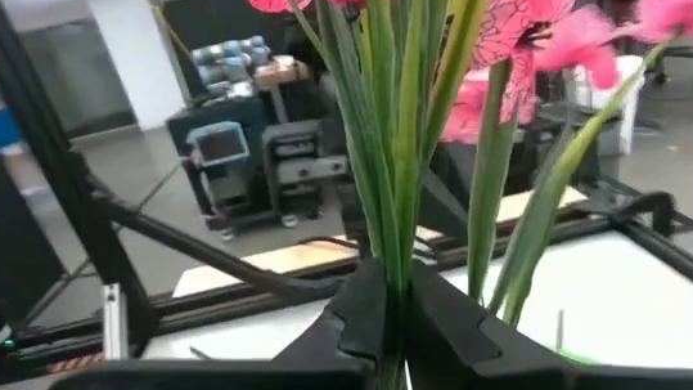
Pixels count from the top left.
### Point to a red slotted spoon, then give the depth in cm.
This photo doesn't show any red slotted spoon.

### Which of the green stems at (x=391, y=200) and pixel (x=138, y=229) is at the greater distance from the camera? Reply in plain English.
The more distant is pixel (x=138, y=229).

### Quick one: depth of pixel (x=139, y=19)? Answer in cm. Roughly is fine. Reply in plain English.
Around 438 centimeters.

